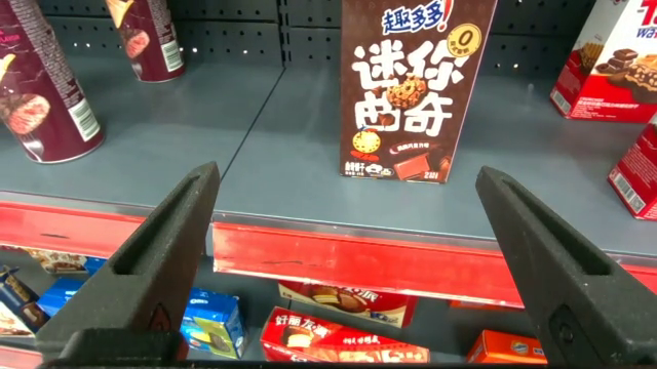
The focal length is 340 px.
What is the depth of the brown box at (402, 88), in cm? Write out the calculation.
Actual size ≈ 8.3 cm
Edge pixels: (341, 87), (470, 91)
Size in pixels = sqrt((470 - 341)^2 + (91 - 87)^2) = 129 px
Depth = focal length * actual size / size in pixels = 340 * 8.3 / 129 = 21.9 cm
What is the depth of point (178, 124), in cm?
34.8
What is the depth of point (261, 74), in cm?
43.1
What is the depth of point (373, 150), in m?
0.256
